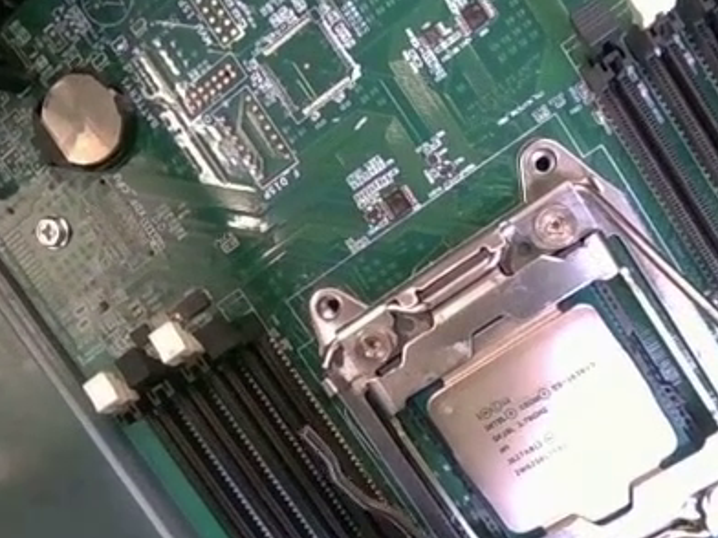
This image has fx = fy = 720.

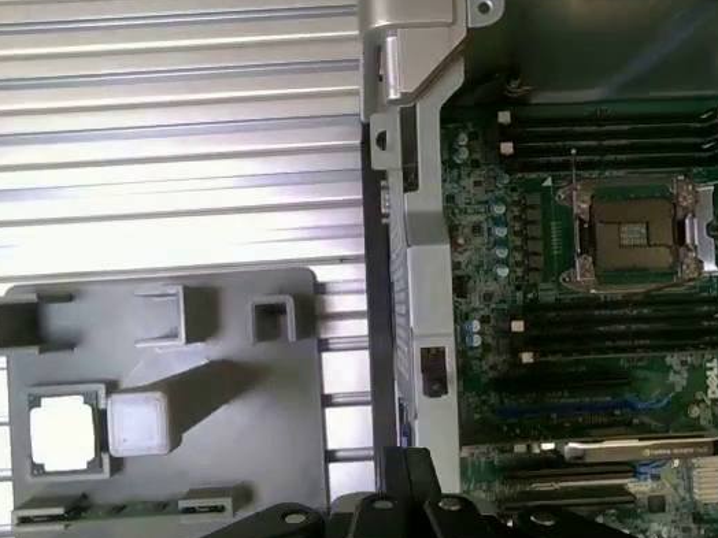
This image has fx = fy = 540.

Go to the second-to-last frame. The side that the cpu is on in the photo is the right.
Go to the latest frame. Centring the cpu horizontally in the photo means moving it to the right.
